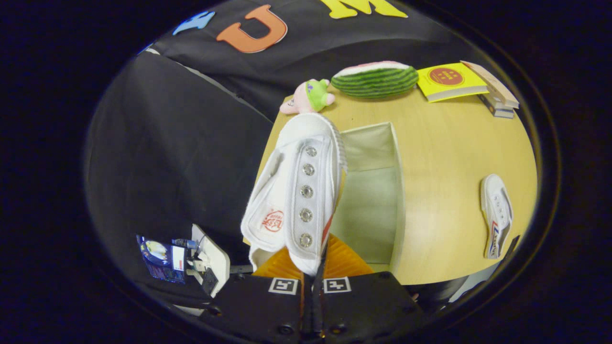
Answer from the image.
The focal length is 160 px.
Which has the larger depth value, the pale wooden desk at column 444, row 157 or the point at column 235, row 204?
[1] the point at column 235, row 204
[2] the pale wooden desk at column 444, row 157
[1] the point at column 235, row 204
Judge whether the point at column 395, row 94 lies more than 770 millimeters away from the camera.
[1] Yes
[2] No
[2] No
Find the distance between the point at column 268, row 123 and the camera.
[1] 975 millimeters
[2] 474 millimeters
[1] 975 millimeters
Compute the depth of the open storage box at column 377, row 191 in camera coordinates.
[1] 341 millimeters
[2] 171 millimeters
[1] 341 millimeters
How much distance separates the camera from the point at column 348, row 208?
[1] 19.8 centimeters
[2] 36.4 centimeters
[2] 36.4 centimeters
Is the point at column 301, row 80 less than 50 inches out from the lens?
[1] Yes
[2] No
[1] Yes
